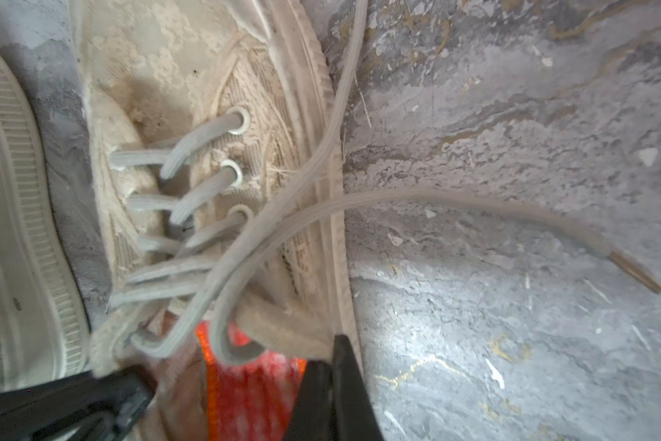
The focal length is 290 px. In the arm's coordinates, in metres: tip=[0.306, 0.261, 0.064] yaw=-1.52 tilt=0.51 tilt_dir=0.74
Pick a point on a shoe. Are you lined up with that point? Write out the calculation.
Shoe: pixel (10, 324)
Spot straight below the gripper: (371, 289)
Gap right in the image: about -0.221 m
Gap up in the image: about -0.040 m
Image right, in the arm's axes = (cos(yaw), sin(yaw)) = (cos(-1.52), sin(-1.52)) = (0.051, -0.999)
Image up, in the arm's axes = (-sin(yaw), cos(yaw)) = (0.999, 0.051)
Move = gap right * image right + gap up * image up = -0.221 * (0.051, -0.999) + (-0.040) * (0.999, 0.051) = (-0.051, 0.219) m
New position = tip + move = (0.306, 0.261) + (-0.051, 0.219) = (0.255, 0.480) m
Distance to move = sqrt((-0.051)^2 + 0.219^2) = 0.225 m
Lined up (within 0.02 m)? 0.225 >= 0.02, so no
